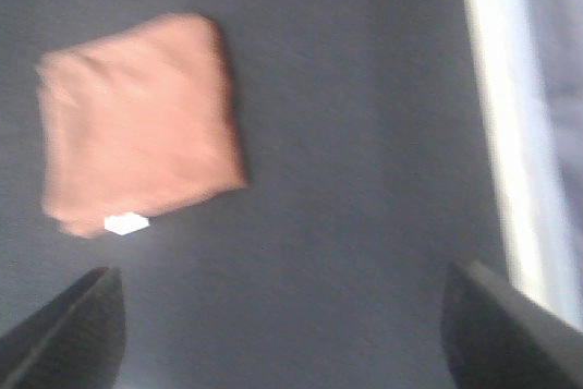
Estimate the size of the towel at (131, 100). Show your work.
Real span ≈ 16.9 cm
Edges: (121, 33), (148, 215)
Span in the image = √((148 - 121)² + (215 - 33)²) = 184 px
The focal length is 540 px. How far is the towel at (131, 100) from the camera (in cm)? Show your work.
Depth = focal length × real span / span in the image = 540 × 16.9 / 184 = 49.6 cm
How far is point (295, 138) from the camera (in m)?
0.451
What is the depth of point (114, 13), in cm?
50.9
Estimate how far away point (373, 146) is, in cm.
43.4
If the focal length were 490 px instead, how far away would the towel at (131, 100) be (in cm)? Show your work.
Depth = focal length × real span / span in the image = 490 × 16.9 / 184 = 45.0 cm
